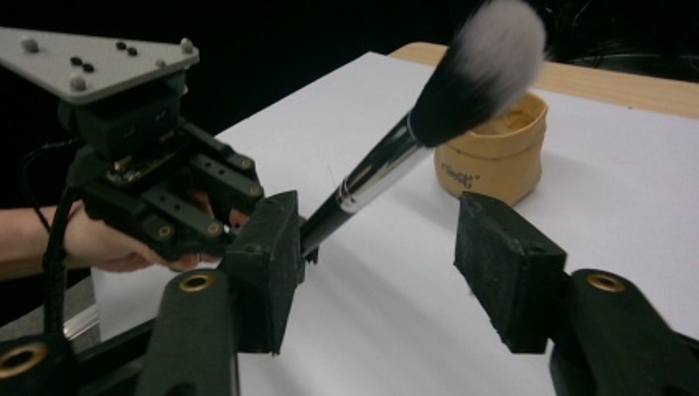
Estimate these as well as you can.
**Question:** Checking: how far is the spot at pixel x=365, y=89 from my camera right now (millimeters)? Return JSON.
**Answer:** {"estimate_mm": 509}

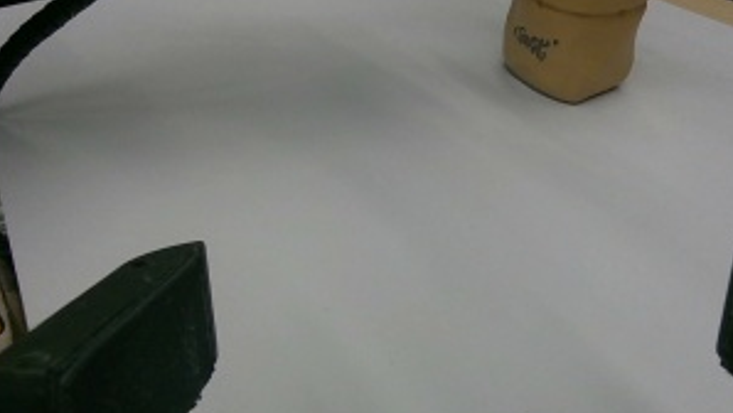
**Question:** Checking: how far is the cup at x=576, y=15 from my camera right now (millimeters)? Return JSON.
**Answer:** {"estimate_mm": 292}

